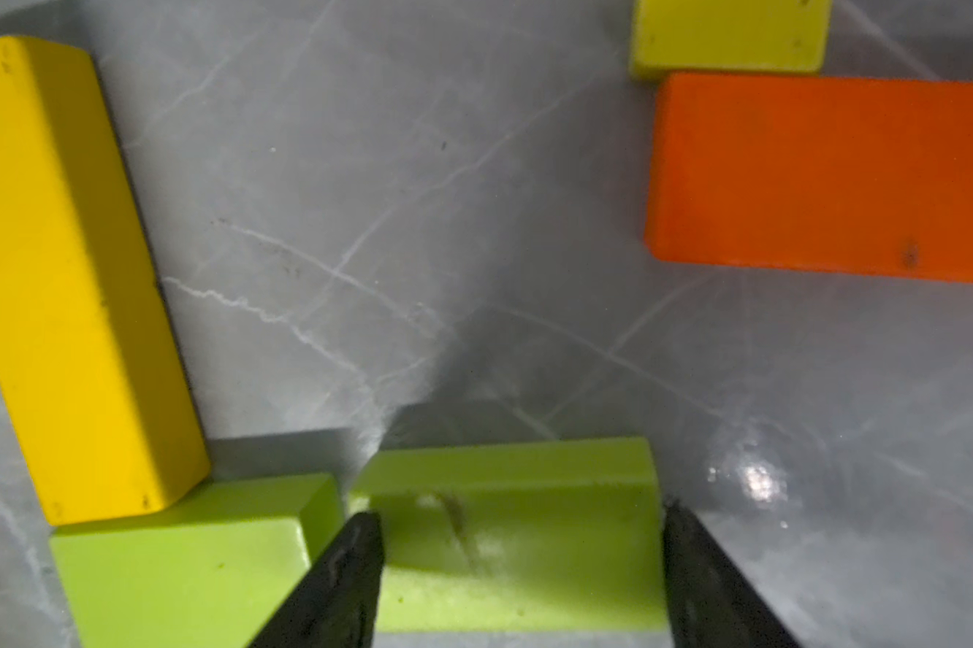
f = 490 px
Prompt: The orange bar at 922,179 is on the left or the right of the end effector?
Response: Hmm, right.

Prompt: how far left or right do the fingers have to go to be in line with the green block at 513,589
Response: It comes to 0.2 cm right.

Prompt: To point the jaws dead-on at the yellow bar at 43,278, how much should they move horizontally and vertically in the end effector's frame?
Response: 9.0 cm left and 4.2 cm up should do it.

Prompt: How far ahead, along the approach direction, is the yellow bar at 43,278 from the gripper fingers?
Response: 2.1 cm from the fingertips.

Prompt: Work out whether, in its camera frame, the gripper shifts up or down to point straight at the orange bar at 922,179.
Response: It has to go up to point at the orange bar at 922,179.

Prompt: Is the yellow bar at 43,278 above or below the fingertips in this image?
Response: The yellow bar at 43,278 appears above the fingertips in the image.

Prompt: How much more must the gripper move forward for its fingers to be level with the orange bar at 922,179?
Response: About 1.1 cm.

